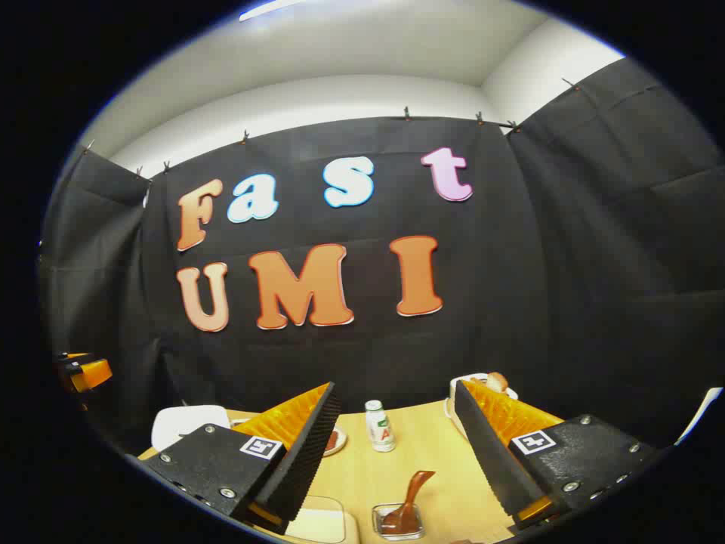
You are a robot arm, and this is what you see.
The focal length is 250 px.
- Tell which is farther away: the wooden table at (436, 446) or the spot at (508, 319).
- The spot at (508, 319)
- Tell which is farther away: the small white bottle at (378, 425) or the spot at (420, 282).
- The spot at (420, 282)
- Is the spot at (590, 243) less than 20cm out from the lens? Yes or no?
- No
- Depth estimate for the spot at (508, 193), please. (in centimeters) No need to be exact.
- Around 89cm
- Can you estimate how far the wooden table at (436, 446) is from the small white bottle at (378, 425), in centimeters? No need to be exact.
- Around 18cm
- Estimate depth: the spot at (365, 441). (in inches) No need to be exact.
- Around 22in
